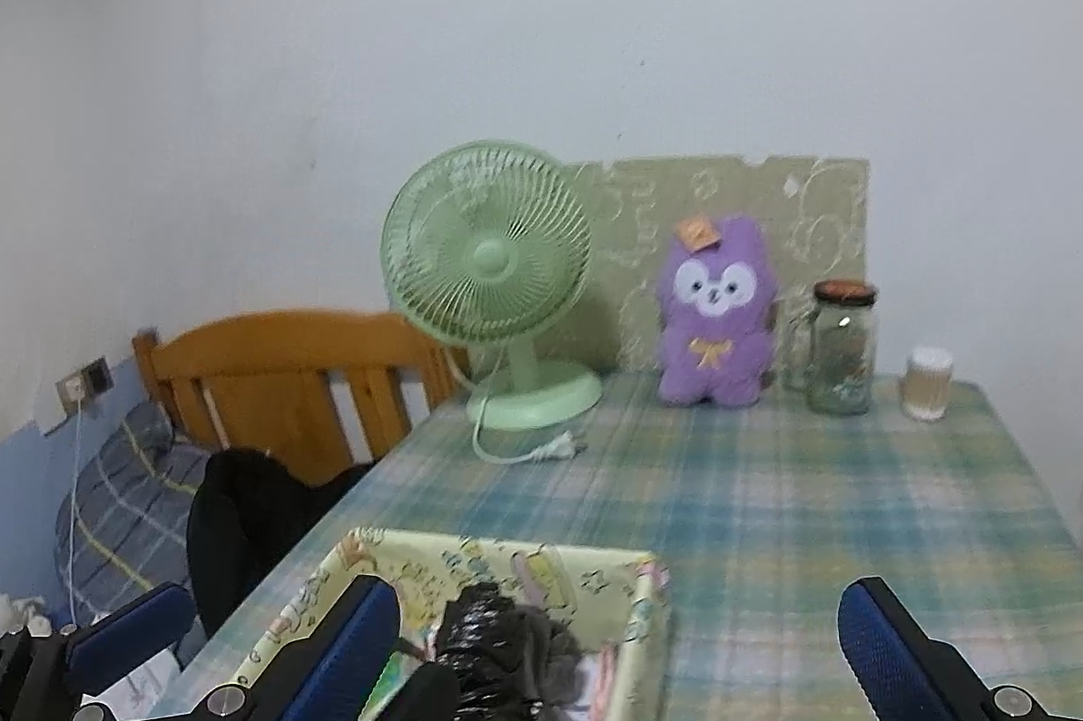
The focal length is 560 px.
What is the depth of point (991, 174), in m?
0.524
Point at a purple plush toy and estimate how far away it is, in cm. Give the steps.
Location: (720, 291)
Edges: (717, 221), (717, 402)
Size in the image = 402 - 221 = 181 px
Real size ≈ 21.6 cm
Depth = focal length * real size / size in the image = 560 * 21.6 / 181 = 66.8 cm
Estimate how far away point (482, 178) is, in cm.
48.8
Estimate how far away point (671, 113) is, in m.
0.595
